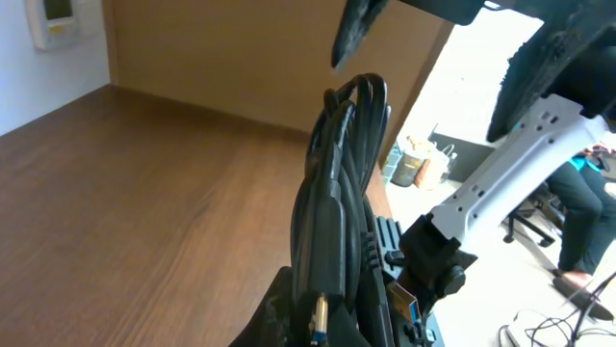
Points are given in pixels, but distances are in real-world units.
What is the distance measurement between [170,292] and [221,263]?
82 mm

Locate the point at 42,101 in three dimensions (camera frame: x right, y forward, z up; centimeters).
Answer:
(-58.1, 67.5, 15.8)

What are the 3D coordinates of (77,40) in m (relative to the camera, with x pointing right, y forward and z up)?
(-0.541, 0.723, 0.311)

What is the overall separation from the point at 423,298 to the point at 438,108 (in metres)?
2.34

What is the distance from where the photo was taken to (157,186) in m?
0.59

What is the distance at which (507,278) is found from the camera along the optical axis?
1.94 meters

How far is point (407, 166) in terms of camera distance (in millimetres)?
2454

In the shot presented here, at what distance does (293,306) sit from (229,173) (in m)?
0.62

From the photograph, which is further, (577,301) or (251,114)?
(577,301)

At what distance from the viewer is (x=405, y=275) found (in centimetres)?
45.0

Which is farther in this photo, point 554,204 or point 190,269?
point 554,204

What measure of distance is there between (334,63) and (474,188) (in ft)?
1.01

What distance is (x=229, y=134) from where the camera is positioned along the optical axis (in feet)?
2.69

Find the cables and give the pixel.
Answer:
[338,193]

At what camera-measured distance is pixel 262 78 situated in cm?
86.8

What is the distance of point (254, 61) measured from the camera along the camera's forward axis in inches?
33.18

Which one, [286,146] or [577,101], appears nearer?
[577,101]

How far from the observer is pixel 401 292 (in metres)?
0.45
